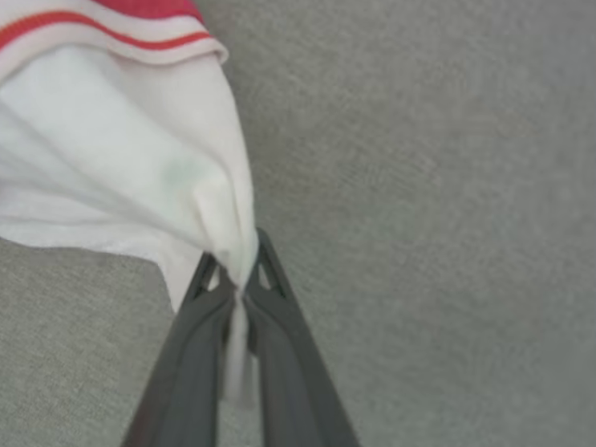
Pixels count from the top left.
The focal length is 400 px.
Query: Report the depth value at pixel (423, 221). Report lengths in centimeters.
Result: 17.2 cm
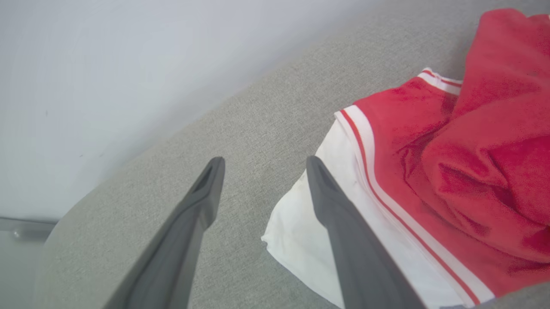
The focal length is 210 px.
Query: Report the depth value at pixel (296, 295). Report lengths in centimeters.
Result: 15.8 cm
